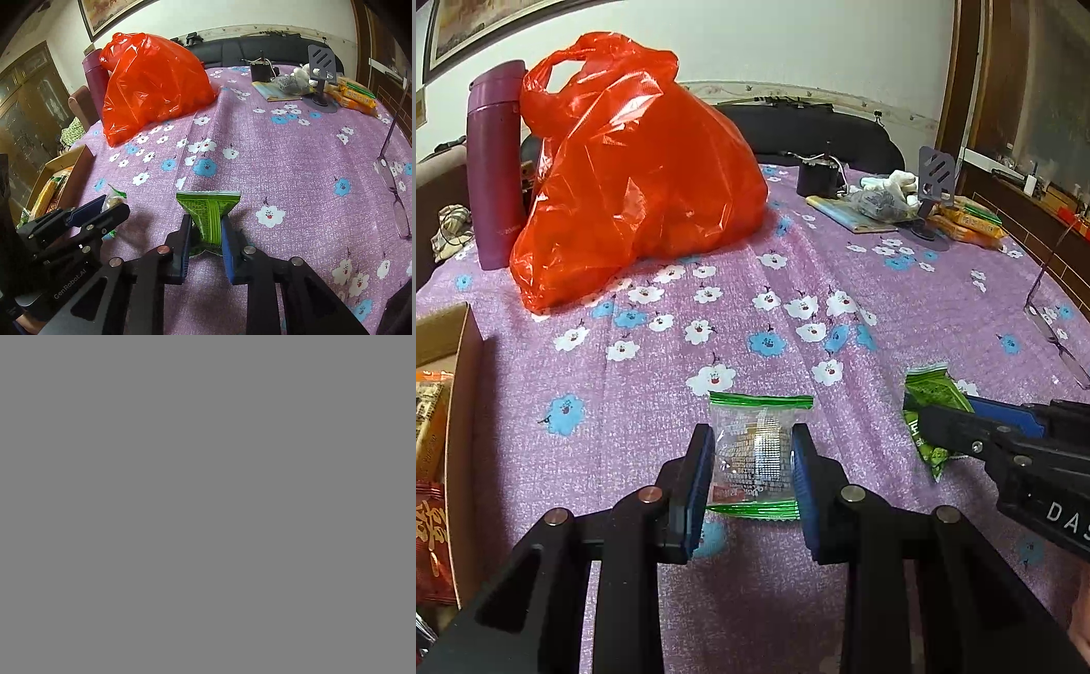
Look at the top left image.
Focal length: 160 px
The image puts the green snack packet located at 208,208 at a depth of 12.2cm.
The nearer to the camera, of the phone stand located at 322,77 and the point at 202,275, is the point at 202,275.
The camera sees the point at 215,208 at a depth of 12.2cm.
